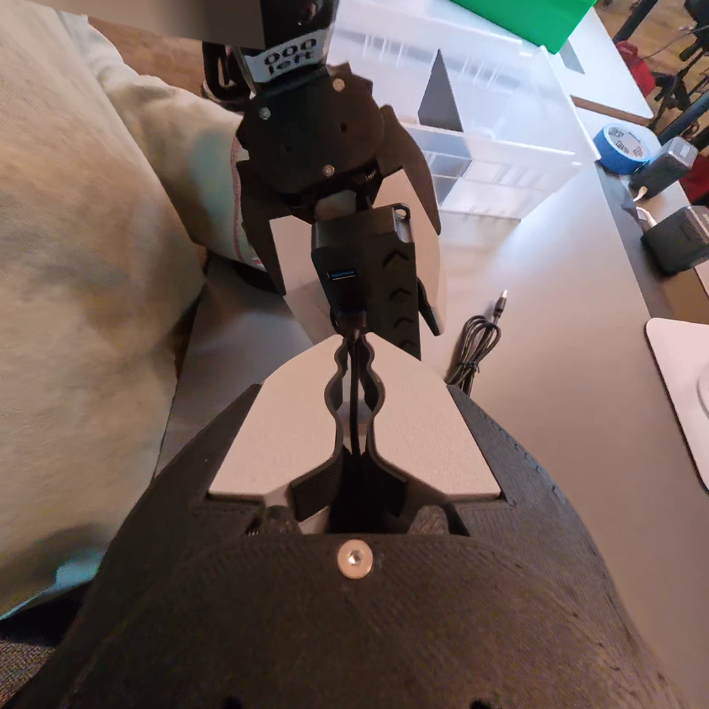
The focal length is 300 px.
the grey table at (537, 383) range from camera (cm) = 32.8
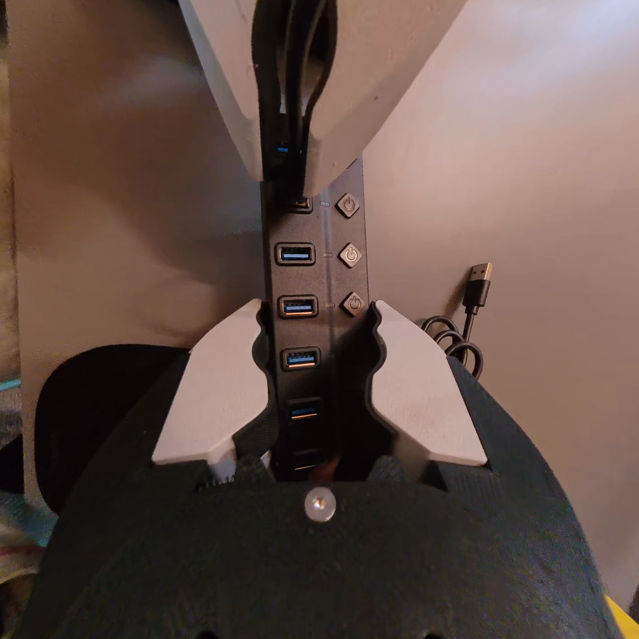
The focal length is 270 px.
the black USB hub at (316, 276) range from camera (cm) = 11.6
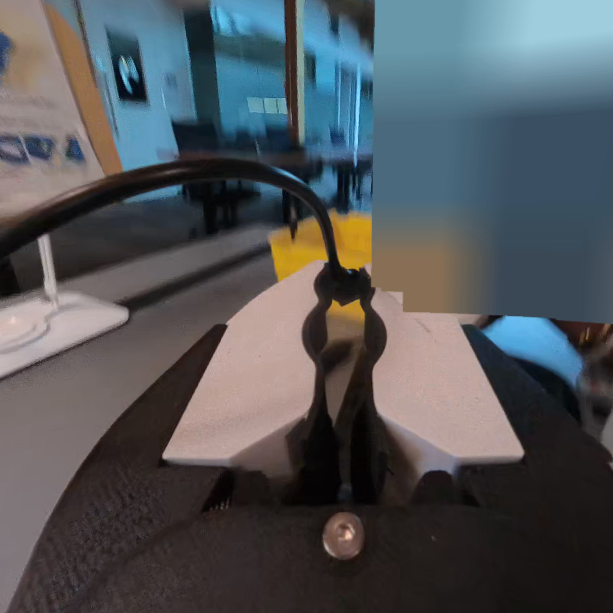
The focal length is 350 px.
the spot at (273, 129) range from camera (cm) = 423.5
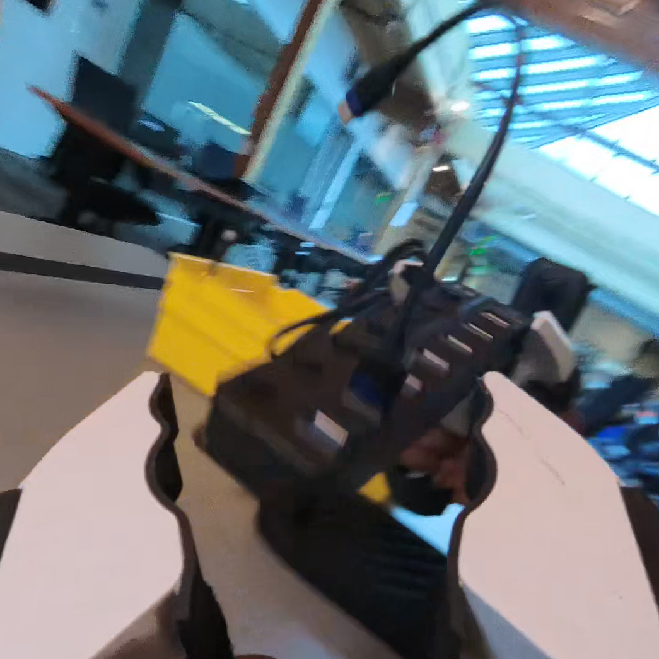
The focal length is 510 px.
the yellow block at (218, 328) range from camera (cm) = 46.1
